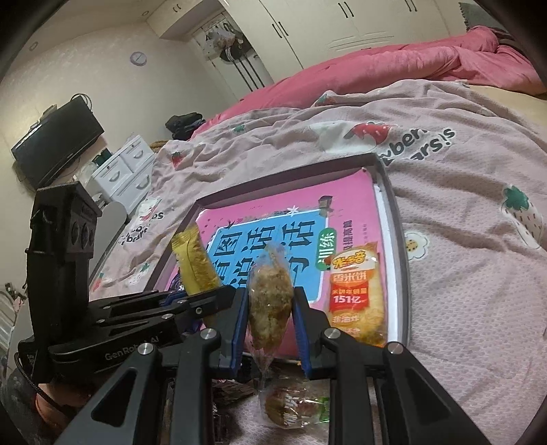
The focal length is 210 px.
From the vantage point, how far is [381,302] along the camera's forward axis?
0.10 meters

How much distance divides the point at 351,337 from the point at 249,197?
277mm

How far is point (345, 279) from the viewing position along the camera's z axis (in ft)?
0.43

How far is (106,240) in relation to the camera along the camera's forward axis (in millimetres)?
1001

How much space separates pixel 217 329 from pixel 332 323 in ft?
0.21

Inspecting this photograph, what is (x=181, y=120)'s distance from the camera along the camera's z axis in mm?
1767

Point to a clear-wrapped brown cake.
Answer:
(270, 301)

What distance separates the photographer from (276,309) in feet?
0.34

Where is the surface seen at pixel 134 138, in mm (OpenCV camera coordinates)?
(-1050, -778, 1224)

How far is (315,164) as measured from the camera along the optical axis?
25.5 centimetres

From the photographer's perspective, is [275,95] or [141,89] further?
[141,89]

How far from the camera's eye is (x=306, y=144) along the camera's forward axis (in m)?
0.35

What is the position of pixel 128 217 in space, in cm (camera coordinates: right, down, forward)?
(-96.8, -14.6, 117.8)

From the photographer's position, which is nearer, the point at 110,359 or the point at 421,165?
the point at 110,359

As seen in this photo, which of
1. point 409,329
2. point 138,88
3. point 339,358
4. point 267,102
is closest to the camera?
point 339,358

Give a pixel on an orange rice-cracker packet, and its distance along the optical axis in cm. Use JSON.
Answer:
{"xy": [356, 298], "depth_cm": 11.5}

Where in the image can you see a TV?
[55, 144]

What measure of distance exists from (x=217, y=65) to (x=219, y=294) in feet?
11.58

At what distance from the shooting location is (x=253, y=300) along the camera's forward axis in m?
0.11

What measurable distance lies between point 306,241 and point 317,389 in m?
0.15
